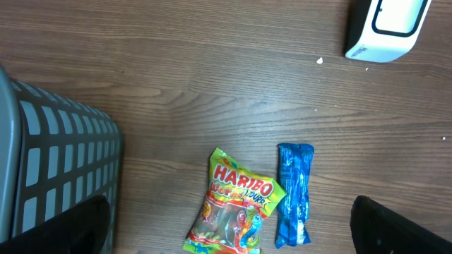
fingertips → the packet near (x=245, y=194) (centimetres): 29.0
